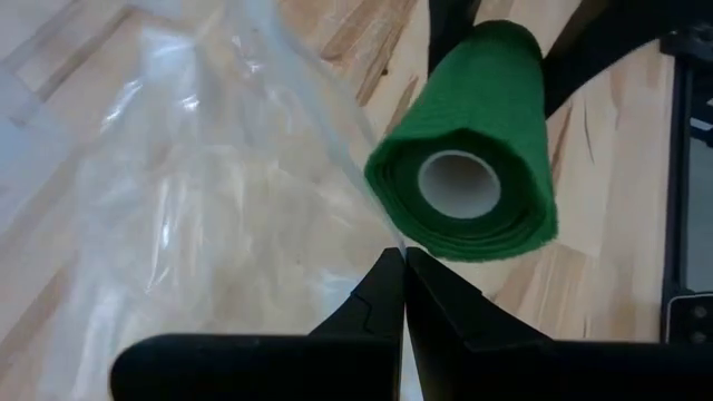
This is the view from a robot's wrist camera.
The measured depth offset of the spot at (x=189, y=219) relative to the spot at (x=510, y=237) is seventeen centimetres.
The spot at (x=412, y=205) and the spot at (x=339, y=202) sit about nineteen centimetres from each other.
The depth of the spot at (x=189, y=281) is twenty-five centimetres.
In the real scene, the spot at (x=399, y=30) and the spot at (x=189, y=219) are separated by twenty-seven centimetres, point to point.
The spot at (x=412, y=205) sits ten centimetres from the camera.
